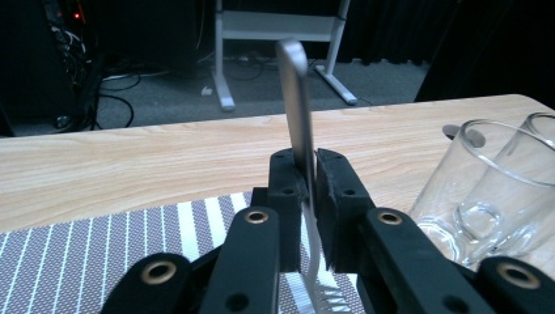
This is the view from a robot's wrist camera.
Operator: depth of the striped placemat @ [98, 241]
No need to be exact. Reply in plain English.
Robot: 21 centimetres or so.
Operator: Is it more than 30 centimetres from the camera to the point at [110, 276]?
Robot: No.
Operator: What's the range from the camera to the point at [101, 63]? No need to be exact. Reply in plain English.
Robot: Maybe 146 centimetres.
Operator: the depth at the point at [369, 229]? No need to be exact. Reply in plain English.
Robot: Maybe 7 centimetres.
Operator: How far is the point at [58, 283] from me, looking through this camera? No need to be exact. Reply in plain English.
Robot: About 18 centimetres from the camera.
Operator: Tell me how far into the scene the point at [33, 60] sits, measured from the camera. No need to be exact. Reply in plain English.
Robot: 100 centimetres.
Operator: Please tell me the depth of the point at [0, 52] as seen from the camera. No need to be exact. Reply in plain English.
Robot: 95 centimetres, roughly.
Operator: Estimate the true distance between the striped placemat @ [98, 241] and the point at [101, 63]. No need to be exact. Reply in plain English.
Robot: Somewhere around 157 centimetres.
